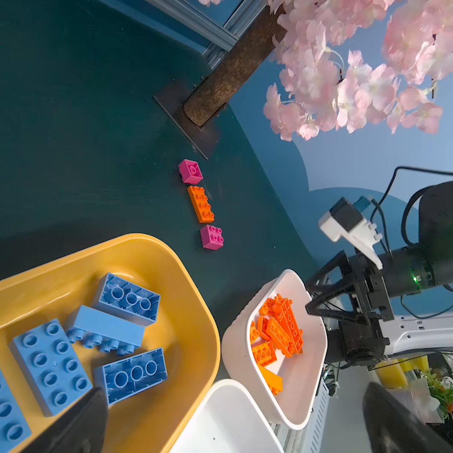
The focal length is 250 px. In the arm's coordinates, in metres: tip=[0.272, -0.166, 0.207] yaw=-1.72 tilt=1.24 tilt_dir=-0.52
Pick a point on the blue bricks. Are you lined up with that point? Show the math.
Blue bricks: pixel (50, 364)
Spot straight below the gripper: (53, 425)
Error right in the image ≈ -0.021 m
Error up in the image ≈ 0.036 m
Image right, in the arm's axes = (cos(yaw), sin(yaw)) = (cos(-1.72), sin(-1.72)) = (-0.149, -0.989)
Image up, in the arm's axes = (-sin(yaw), cos(yaw)) = (0.989, -0.149)
Move = error right × image right + error up × image up = -0.021 × (-0.149, -0.989) + 0.036 × (0.989, -0.149) = (0.039, 0.015) m
New position = tip + move = (0.272, -0.166) + (0.039, 0.015) = (0.311, -0.151) m
Length of the move = √(0.039² + 0.015²) = 0.042 m
Lined up (within 0.02 m)? 0.042 ≥ 0.02, so no
